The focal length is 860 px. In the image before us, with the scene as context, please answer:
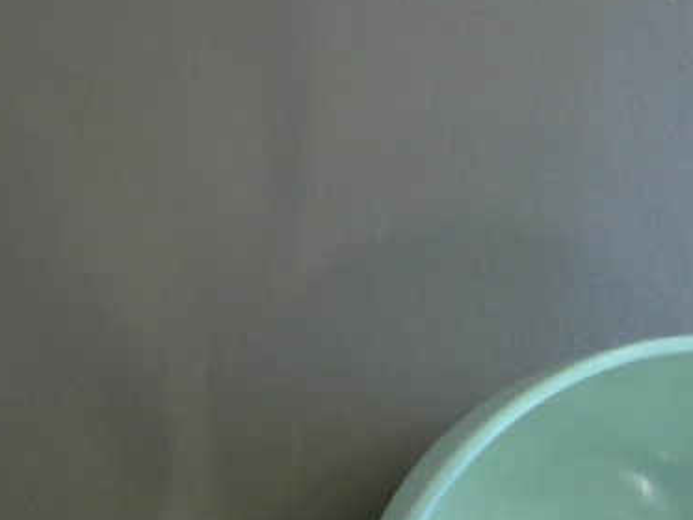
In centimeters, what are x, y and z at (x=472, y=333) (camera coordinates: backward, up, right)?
(-21.4, -1.8, 3.1)

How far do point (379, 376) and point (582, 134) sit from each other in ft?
0.264

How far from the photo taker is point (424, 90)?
0.213 m

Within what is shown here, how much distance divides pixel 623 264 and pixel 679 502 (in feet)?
0.193

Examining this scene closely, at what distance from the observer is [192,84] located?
0.657ft

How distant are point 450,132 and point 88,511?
12.3 centimetres

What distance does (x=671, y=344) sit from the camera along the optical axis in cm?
18.0

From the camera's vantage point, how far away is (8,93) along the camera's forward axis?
0.191 meters

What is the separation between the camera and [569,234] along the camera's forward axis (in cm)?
22.1

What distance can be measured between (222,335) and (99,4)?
8.1 centimetres

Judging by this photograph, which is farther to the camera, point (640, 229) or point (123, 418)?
point (640, 229)

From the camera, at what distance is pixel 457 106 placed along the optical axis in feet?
0.706

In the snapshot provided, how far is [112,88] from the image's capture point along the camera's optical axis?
0.196m

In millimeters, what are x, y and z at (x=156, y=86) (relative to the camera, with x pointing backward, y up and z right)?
(-198, 40, -44)

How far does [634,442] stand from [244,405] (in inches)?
3.50

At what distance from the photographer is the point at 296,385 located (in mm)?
203

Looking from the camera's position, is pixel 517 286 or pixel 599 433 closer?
pixel 599 433

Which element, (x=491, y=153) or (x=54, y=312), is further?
(x=491, y=153)

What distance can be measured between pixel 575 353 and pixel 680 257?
0.039 meters

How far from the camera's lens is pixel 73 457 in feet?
0.626

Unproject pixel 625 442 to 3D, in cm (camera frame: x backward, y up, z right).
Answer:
(-19.8, -4.1, 6.3)
